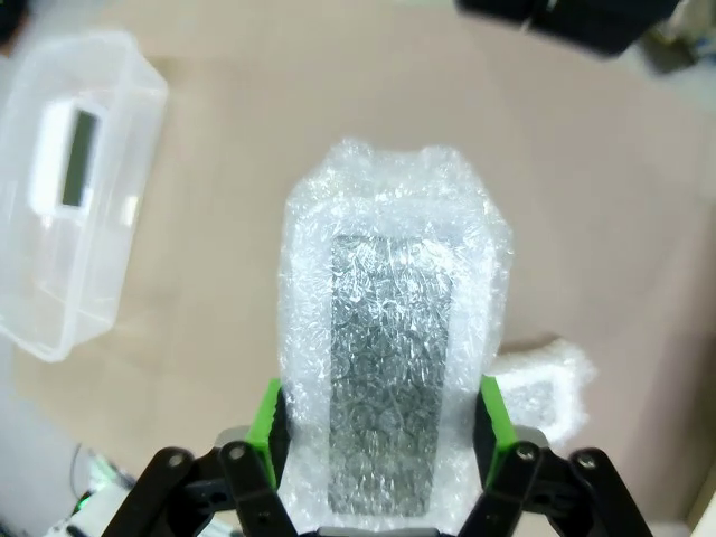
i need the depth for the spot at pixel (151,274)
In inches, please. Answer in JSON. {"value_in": 15.7}
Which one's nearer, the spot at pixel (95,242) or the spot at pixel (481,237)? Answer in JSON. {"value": "spot at pixel (481,237)"}
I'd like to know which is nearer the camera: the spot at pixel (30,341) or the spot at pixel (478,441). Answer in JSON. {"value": "spot at pixel (478,441)"}
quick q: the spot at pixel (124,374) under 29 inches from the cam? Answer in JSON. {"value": true}
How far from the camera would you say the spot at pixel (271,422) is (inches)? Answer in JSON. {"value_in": 4.4}
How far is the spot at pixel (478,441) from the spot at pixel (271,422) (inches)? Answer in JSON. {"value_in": 2.6}
